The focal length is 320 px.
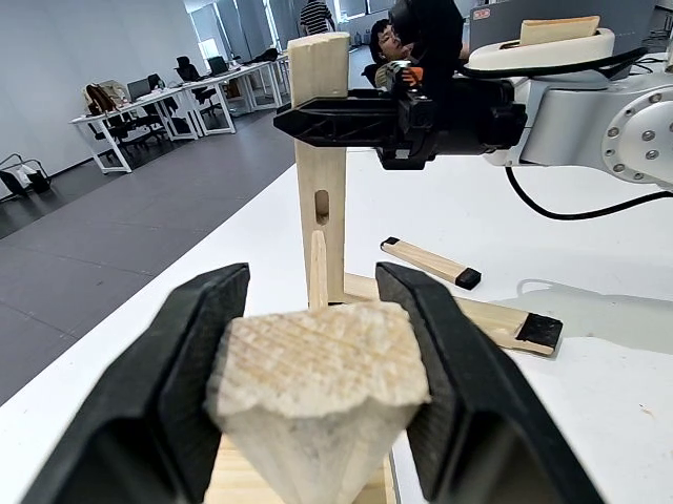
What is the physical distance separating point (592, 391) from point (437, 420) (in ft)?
0.822

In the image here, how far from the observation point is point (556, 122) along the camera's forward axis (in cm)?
21.5

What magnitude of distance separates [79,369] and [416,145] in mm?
443

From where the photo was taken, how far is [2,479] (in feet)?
0.934

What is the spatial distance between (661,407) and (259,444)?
0.927ft

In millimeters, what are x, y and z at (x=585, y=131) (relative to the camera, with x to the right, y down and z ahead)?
(168, -89, 211)

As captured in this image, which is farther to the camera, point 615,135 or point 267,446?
point 615,135

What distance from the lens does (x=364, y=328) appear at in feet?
0.247

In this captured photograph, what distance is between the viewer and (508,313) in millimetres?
295

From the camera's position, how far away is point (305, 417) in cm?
6.1

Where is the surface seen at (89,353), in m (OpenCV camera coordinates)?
(-0.302, 0.110, 0.396)

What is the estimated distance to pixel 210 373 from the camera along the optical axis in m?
0.072

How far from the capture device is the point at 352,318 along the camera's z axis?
0.078 m

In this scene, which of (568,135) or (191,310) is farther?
(568,135)

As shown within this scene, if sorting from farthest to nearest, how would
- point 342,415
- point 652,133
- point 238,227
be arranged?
1. point 238,227
2. point 652,133
3. point 342,415

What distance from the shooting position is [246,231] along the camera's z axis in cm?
58.6

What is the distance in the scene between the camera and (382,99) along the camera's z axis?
0.206 m

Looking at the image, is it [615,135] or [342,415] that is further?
[615,135]

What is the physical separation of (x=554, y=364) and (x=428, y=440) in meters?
0.253

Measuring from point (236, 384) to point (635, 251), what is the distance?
16.93 inches

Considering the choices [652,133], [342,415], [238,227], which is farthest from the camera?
[238,227]

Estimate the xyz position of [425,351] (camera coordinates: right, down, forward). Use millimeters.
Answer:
(20, 18, 68)

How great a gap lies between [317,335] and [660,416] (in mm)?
272
